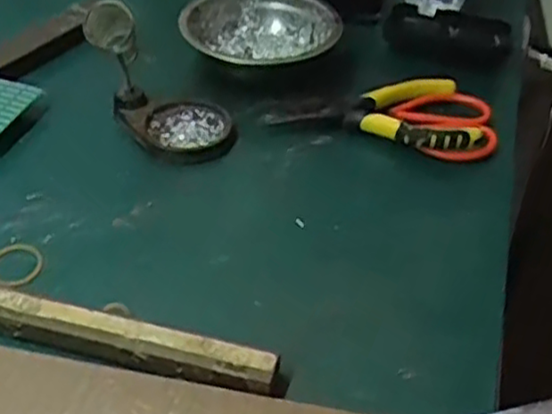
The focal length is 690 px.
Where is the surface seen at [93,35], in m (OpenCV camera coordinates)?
(-0.107, -0.101, 0.409)

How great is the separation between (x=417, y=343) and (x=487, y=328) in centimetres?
3.8

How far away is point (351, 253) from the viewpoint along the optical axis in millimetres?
418

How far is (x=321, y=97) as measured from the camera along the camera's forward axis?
1.681 ft

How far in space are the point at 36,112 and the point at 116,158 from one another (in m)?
0.09

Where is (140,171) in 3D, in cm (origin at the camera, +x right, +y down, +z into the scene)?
(-9.1, -2.4, 46.6)

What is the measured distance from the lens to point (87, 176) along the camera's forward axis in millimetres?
466

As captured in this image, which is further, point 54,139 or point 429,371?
point 54,139

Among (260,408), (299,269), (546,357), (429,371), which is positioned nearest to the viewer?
(260,408)

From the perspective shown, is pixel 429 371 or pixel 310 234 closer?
pixel 429 371

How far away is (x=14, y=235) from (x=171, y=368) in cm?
14.5

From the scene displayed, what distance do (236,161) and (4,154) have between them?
15.9 centimetres

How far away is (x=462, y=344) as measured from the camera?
37.1cm

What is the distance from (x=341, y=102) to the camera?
1.665ft

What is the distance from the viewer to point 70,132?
0.50 metres

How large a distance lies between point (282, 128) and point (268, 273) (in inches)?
5.25

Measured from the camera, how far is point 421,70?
57.7cm

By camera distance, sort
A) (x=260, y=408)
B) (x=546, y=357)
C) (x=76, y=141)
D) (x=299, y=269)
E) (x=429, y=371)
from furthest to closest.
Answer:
(x=546, y=357) → (x=76, y=141) → (x=299, y=269) → (x=429, y=371) → (x=260, y=408)

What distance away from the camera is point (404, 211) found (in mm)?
430

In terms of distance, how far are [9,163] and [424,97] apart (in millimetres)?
288

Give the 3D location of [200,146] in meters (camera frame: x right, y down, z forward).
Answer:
(-0.052, -0.041, 0.479)

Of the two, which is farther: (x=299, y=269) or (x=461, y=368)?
(x=299, y=269)

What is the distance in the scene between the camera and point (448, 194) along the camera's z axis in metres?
0.44
